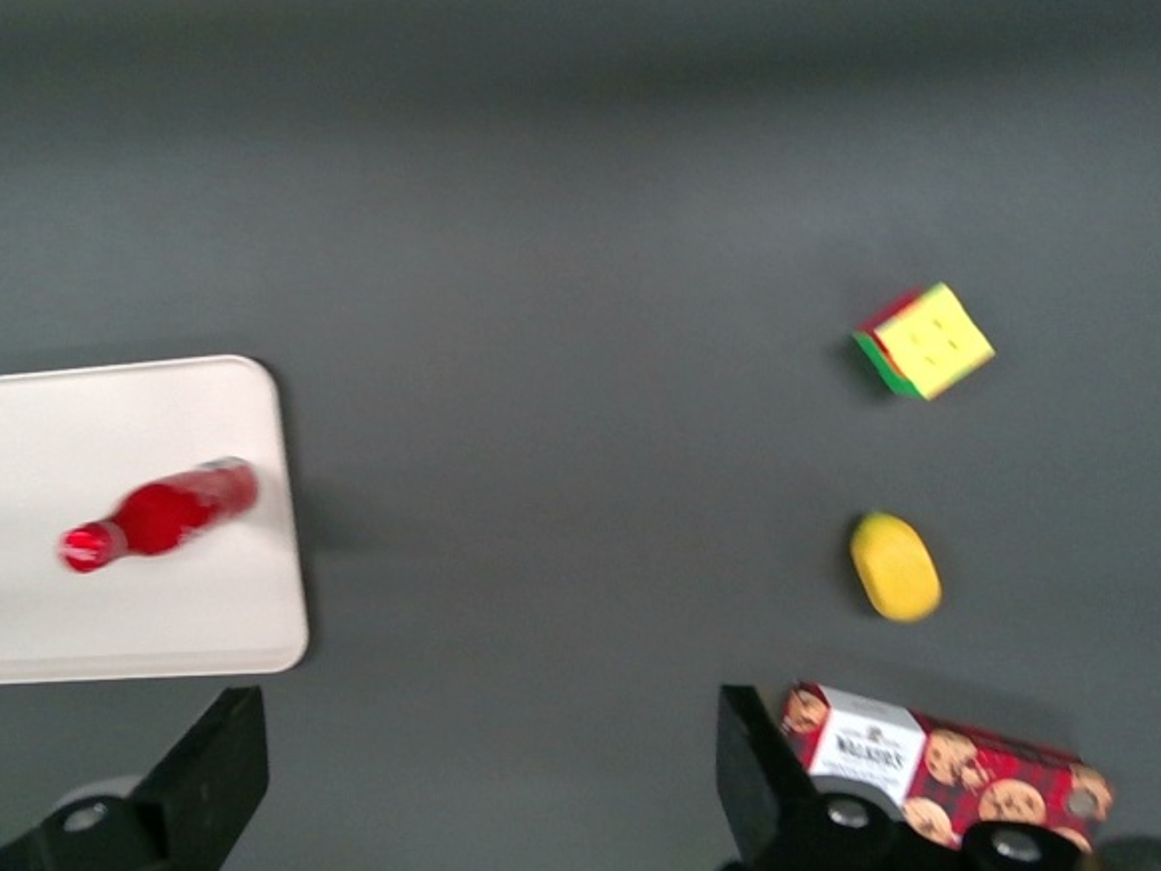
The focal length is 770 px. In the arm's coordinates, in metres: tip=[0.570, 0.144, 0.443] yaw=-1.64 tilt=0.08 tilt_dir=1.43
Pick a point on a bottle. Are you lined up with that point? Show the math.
Bottle: at (174, 507)
Going straight down, the gripper lands at: (567, 433)
Offset right in the picture ≈ -0.243 m
Offset up in the picture ≈ -0.026 m
Picture right, in the arm's axes = (cos(yaw), sin(yaw)) = (cos(-1.64), sin(-1.64)) = (-0.069, -0.998)
Picture up, in the arm's axes = (-sin(yaw), cos(yaw)) = (0.998, -0.069)
Move = offset right × picture right + offset up × picture up = -0.243 × (-0.069, -0.998) + (-0.026) × (0.998, -0.069) = (-0.009, 0.244) m
Goal = tip + move = (0.570, 0.144) + (-0.009, 0.244) = (0.561, 0.388) m
Distance to move = √((-0.009)² + 0.244²) = 0.244 m
Lined up (within 0.02 m)? 0.244 ≥ 0.02, so no
